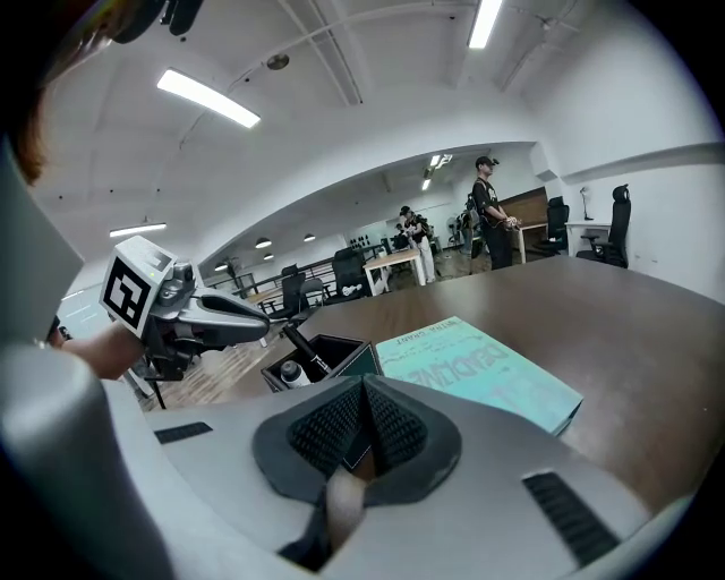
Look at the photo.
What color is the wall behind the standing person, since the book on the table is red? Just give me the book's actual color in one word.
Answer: Turquoise
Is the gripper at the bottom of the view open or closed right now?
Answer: Looks mostly closed
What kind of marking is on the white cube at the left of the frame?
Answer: It has a black and white square fiducial-style marker on it.
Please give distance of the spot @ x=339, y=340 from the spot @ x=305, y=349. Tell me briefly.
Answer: Approximately 4 cm.
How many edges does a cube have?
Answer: A cube has 12 edges.
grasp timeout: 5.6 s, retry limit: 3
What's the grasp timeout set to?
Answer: The grasp timeout is set to 5.6 s.
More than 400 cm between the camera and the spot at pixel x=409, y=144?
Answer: Nope
